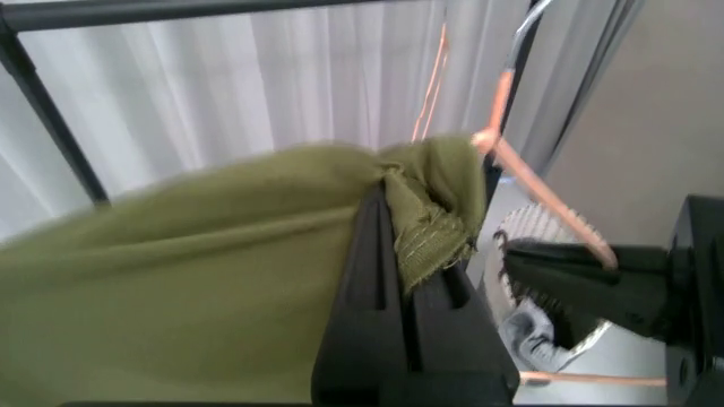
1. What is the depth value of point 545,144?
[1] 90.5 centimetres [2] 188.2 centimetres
2
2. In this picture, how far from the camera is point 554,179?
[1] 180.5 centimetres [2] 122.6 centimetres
1
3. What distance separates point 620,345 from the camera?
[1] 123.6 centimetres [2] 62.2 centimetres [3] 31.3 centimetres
1
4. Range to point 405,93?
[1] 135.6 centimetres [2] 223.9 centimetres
1
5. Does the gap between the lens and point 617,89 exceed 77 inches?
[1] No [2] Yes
1
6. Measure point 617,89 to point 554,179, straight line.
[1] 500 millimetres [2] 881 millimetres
1
